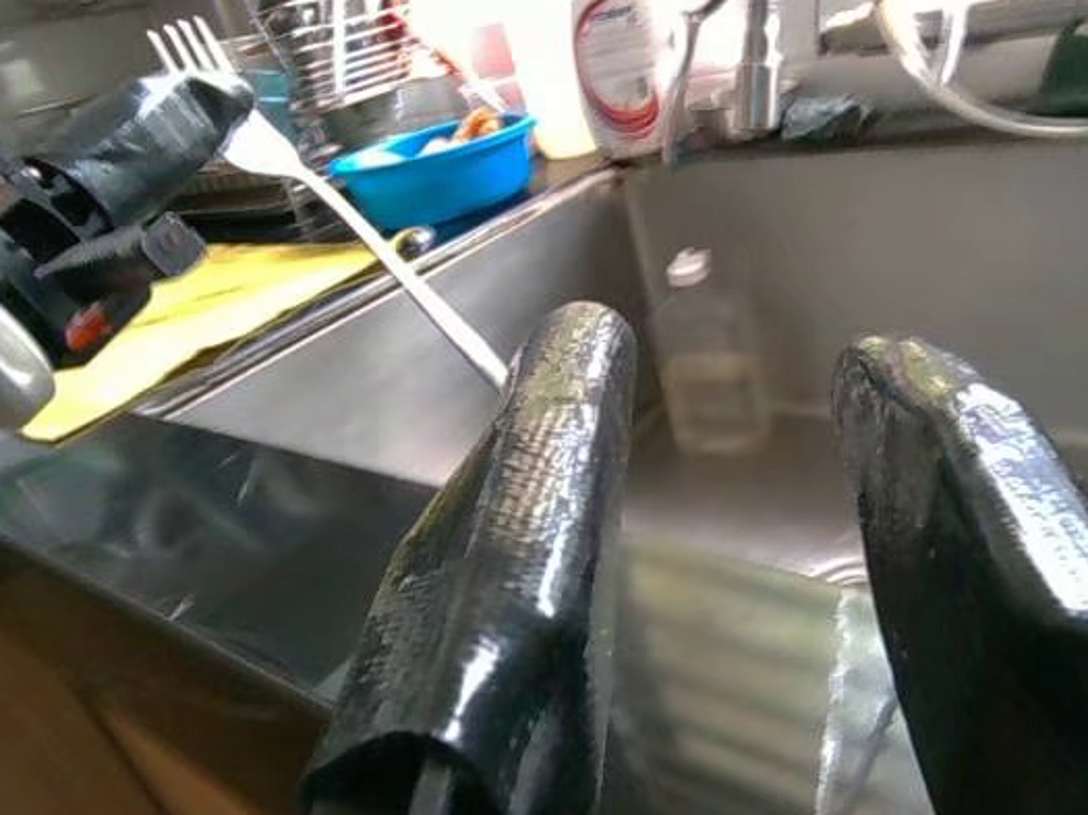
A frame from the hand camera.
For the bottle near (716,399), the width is 7.6 centimeters.
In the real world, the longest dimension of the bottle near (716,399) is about 16.3 centimeters.
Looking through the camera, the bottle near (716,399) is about 64.0 centimeters away.
